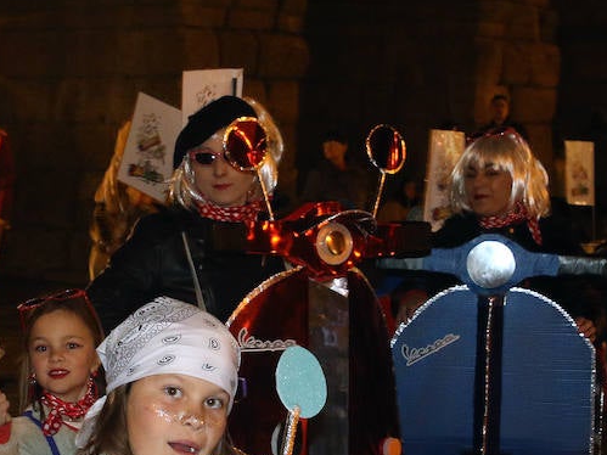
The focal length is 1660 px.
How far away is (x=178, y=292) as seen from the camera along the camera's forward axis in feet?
15.4

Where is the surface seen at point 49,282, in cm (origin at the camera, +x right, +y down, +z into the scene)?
(-207, 45, 1344)

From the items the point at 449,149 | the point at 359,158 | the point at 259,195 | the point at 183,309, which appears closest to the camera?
the point at 183,309

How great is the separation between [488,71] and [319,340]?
1180 centimetres

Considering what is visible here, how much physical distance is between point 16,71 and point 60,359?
10.0 meters

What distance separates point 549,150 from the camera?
17.1m

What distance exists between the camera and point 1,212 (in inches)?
363

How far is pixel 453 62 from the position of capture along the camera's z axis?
1603 cm

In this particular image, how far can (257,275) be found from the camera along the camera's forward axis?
4.78 m

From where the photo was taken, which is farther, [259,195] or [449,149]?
[449,149]

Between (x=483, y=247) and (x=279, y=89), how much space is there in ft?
29.2

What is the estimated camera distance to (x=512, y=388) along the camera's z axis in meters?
4.84

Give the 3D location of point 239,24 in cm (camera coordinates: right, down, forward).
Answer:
(-51, -159, 1307)

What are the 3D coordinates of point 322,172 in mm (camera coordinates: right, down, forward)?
(139, -405, 12260)

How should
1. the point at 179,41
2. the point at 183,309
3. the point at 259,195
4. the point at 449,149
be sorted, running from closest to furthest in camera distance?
1. the point at 183,309
2. the point at 259,195
3. the point at 449,149
4. the point at 179,41

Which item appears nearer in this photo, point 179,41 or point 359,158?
point 179,41

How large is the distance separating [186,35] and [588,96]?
333 inches

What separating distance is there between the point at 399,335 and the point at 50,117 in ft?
29.6

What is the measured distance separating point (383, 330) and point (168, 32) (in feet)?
27.5

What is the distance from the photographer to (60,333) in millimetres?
4021

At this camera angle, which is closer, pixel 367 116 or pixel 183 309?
pixel 183 309

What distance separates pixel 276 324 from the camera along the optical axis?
4509 millimetres

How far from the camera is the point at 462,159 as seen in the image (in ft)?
17.4
